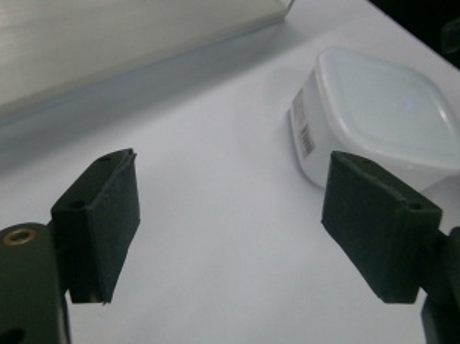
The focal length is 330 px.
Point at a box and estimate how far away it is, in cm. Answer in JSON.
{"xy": [381, 114], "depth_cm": 24.6}
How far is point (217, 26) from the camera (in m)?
0.328
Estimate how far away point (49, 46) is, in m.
0.253
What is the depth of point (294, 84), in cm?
34.4
